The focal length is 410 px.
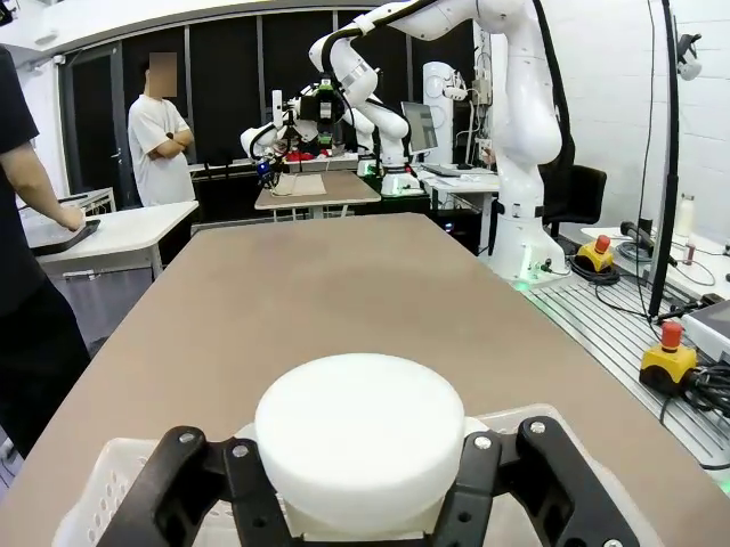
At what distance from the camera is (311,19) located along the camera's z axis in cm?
404.1

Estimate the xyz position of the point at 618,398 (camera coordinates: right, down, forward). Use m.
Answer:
(0.255, 0.117, 0.345)

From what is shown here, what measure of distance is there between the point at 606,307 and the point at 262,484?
3.089 feet

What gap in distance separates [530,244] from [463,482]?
926 mm

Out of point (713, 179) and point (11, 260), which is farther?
point (713, 179)

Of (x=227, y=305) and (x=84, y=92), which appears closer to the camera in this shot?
(x=227, y=305)

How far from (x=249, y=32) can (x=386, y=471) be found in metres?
5.032

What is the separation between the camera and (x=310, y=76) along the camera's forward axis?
14.172 ft

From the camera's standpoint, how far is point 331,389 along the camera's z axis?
10.4 cm

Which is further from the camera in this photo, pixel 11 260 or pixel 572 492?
pixel 11 260

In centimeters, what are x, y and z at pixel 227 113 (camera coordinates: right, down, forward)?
(-156.4, -193.6, 432.7)

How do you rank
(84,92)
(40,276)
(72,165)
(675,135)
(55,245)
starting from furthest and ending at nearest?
1. (72,165)
2. (84,92)
3. (55,245)
4. (40,276)
5. (675,135)

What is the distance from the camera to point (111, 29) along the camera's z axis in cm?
342.7

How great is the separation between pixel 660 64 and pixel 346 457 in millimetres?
3294

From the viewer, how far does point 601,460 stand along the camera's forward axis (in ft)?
0.906

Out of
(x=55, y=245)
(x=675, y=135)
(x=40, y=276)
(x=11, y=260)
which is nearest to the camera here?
(x=675, y=135)

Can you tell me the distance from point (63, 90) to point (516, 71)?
563.2 centimetres

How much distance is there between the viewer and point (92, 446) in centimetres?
30.0

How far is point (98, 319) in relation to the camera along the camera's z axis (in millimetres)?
2611

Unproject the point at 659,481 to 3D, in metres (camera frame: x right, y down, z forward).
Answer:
(0.237, 0.161, 0.240)

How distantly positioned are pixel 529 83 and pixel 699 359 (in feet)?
2.212

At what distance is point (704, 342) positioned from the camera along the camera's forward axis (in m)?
0.587

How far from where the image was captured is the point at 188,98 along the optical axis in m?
4.177
